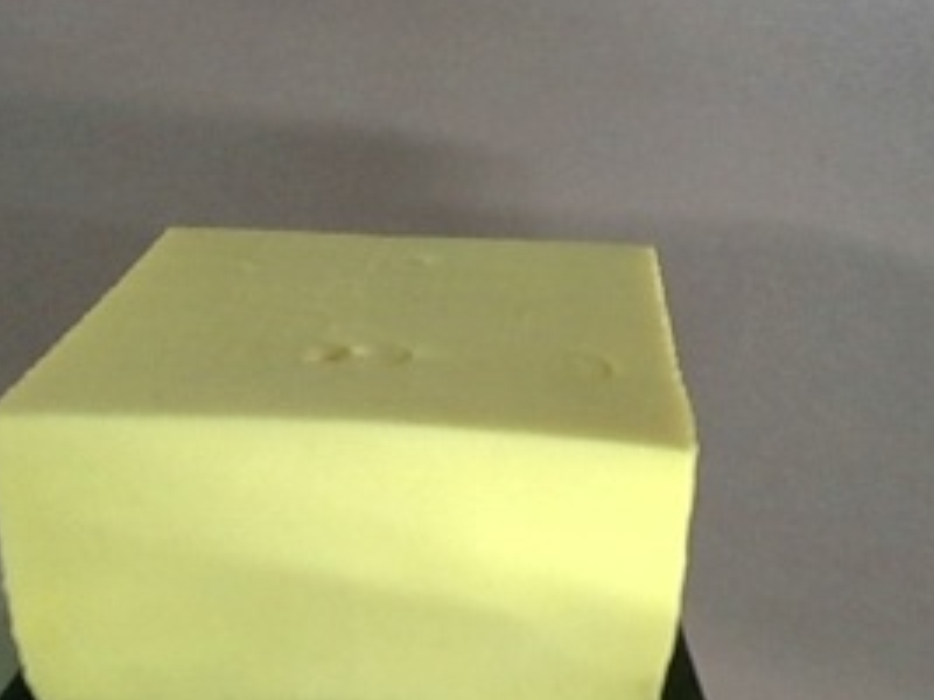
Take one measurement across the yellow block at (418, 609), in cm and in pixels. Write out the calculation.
Real span: about 6.0 cm
Edge pixels: (12, 609), (676, 609)
Span in pixels = 676 - 12 = 664 px
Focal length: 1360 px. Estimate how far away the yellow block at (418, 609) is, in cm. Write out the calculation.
Distance from the camera = focal length * real span / span in pixels = 1360 * 6.0 / 664 = 12.3 cm
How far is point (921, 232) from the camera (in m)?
0.225
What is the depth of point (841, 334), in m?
0.231
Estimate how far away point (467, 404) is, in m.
0.121
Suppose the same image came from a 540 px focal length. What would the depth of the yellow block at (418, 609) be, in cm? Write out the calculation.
Distance from the camera = focal length * real span / span in pixels = 540 * 6.0 / 664 = 4.9 cm
